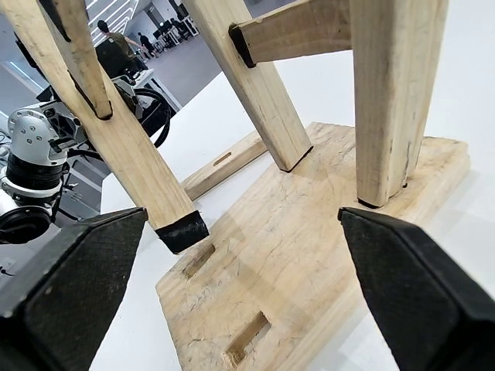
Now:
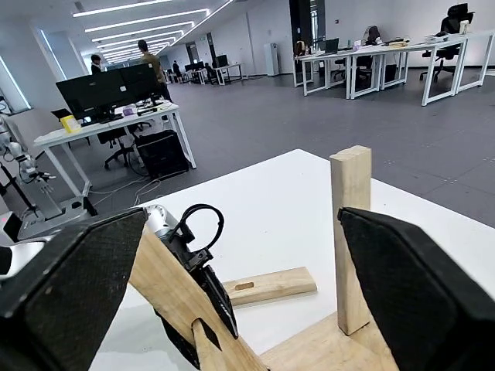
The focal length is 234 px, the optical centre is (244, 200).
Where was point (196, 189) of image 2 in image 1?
[177, 119]
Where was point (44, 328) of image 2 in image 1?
on the gripper
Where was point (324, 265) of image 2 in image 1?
[308, 106]
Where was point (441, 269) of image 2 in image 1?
on the gripper
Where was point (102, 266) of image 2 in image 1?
on the gripper
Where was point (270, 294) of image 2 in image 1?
[250, 154]
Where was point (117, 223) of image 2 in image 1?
on the gripper
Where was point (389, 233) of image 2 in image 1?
on the gripper
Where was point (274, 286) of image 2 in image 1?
[251, 143]
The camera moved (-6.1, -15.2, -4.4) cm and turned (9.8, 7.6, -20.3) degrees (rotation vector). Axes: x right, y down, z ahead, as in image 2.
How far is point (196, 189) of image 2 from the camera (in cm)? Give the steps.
In image 1: (177, 119)
Lens distortion: small
Without the rotation = (177, 119) rotated by (-9.8, -7.6, 20.3) degrees = (173, 136)
Shift in y = 136 - 189 = -53 px
Pixels from centre = 136 - 200 = -64 px
Depth = (focal length × move down - pixels from centre × move ahead) / shift = (234 × (-15.2) - (-64) × (-4.4)) / (-53) = (-3556.8 - 281.6) / (-53) = -3838.4 / (-53) = 72.4 cm
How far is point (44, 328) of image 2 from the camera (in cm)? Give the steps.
In image 1: it moves with the camera, so can't triangulate
Estimated depth ≈ 4.8 cm
